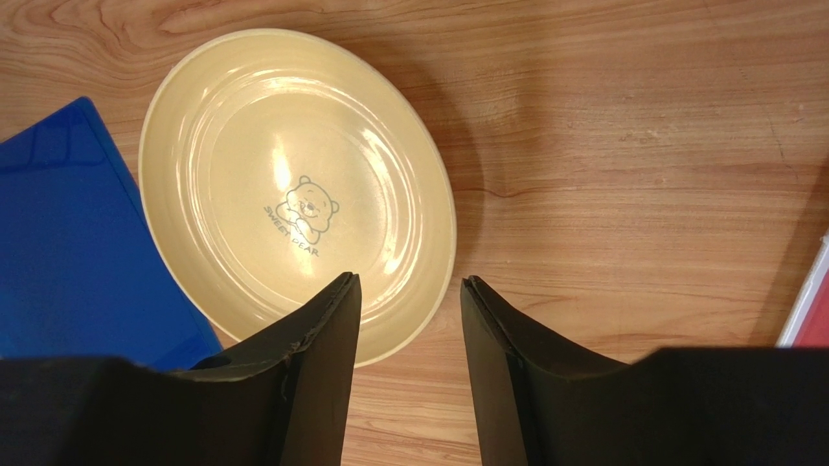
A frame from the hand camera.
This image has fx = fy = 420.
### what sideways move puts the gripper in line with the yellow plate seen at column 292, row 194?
2.8 inches left

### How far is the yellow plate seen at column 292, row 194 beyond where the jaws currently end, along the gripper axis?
3.8 inches

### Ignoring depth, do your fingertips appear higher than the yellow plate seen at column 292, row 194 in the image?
no

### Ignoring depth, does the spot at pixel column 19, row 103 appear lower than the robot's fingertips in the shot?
no

